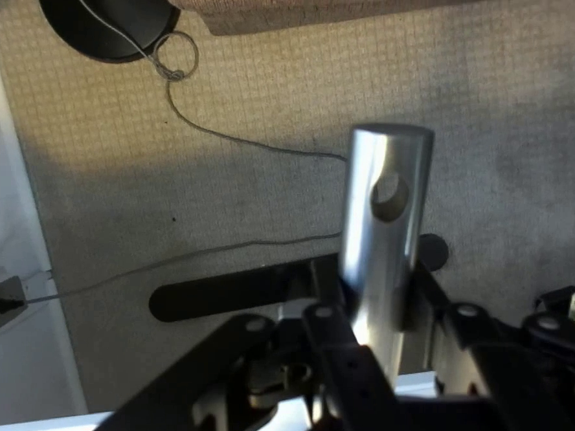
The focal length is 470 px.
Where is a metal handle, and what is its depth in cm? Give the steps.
Position in the image: (388, 173)
Edges: (341, 246), (417, 256)
Size in pixels = √((417 - 341)² + (256 - 246)²) = 77 px
True size ≈ 2.3 cm
Distance from the camera = focal length · true size / size in pixels = 470 · 2.3 / 77 = 14.0 cm
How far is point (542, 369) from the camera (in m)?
0.116
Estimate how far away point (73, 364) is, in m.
1.056
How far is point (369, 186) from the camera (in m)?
0.136
